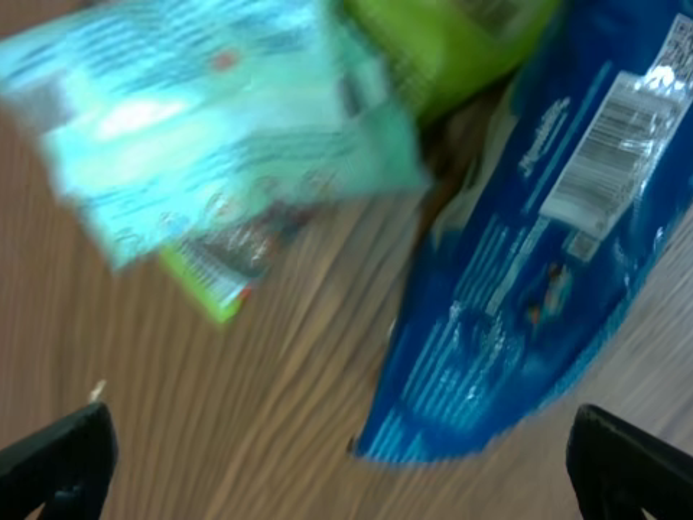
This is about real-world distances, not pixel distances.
What's the straight distance from point (110, 100) over to point (338, 237)? -> 10.3 centimetres.
Point (464, 136) — depth? -> 17.8 centimetres.
Estimate the camera's range to point (110, 100). -> 13.2 centimetres.
how far away is point (266, 68) from the camera in this shot -> 12.5 centimetres.
From where the camera stands, is point (315, 426) or point (225, 32) closer? -> Point (225, 32).
ok so point (217, 354) and point (338, 237), which one is further away from the camera in this shot -> Point (217, 354).
